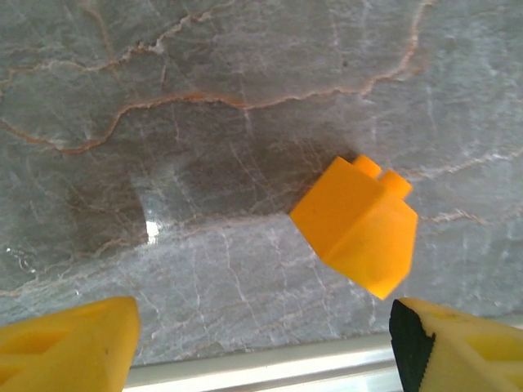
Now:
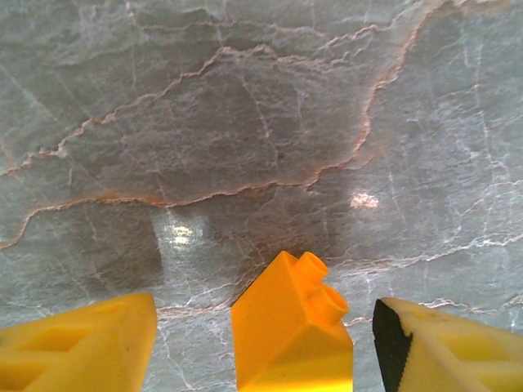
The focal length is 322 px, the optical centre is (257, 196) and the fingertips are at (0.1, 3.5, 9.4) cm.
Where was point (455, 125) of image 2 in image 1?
[482, 43]
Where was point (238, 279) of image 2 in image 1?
[298, 185]
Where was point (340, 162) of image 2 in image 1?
[391, 73]
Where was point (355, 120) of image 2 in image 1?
[407, 33]
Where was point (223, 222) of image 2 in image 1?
[291, 126]
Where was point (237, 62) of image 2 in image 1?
out of view
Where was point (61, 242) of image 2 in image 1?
[146, 142]
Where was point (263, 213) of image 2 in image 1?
[325, 119]
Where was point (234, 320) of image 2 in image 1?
[296, 220]
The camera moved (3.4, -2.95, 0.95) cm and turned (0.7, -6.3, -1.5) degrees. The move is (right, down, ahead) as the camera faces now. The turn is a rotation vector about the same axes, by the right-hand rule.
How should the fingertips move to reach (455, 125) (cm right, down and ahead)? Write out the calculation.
Same point in image 1: (482, 43)
Lens distortion: small
With the camera's turn undone = (482, 43) rotated by (-0.7, 6.3, 1.5) degrees = (542, 41)
Disparity in x = 542 − 455 = 87 px
Pixels from centre = 542 − 257 = 285 px
Depth = (focal length × move right − pixels from centre × move ahead) ÷ disparity = (322 × 3.4 − 285 × 0.95) ÷ 87 = (1094.8 − 270.75) ÷ 87 = 824.05 ÷ 87 = 9.5 cm
Right of the camera = (x − centre x) × depth ÷ focal length = (455 − 257) × 9.5 ÷ 322 = 5.8 cm
Down from the camera = (y − centre y) × depth ÷ focal length = (125 − 196) × 9.5 ÷ 322 = -2.1 cm
From the fingertips = (right, down, depth) − fingertips = (5.8, -2.1, 9.5) − (0.1, 3.5, 9.4) = (5.7, -5.6, 0.1) cm
Between the fingers? no
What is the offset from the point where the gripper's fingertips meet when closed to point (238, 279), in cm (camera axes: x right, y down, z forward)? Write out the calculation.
Same point in image 1: (298, 185)
Lens distortion: small
With the camera's turn undone = (298, 185) rotated by (-0.7, 6.3, 1.5) degrees = (335, 190)
Disparity in x = 335 − 238 = 97 px
Pixels from centre = 335 − 257 = 78 px
Depth = (focal length × move right − pixels from centre × move ahead) ÷ disparity = (322 × 3.4 − 78 × 0.95) ÷ 97 = (1094.8 − 74.1) ÷ 97 = 1020.7 ÷ 97 = 10.5 cm
Right of the camera = (x − centre x) × depth ÷ focal length = (238 − 257) × 10.5 ÷ 322 = -0.6 cm
Down from the camera = (y − centre y) × depth ÷ focal length = (279 − 196) × 10.5 ÷ 322 = 2.7 cm
From the fingertips = (right, down, depth) − fingertips = (-0.6, 2.7, 10.5) − (0.1, 3.5, 9.4) = (-0.7, -0.8, 1.1) cm
Between the fingers? maybe
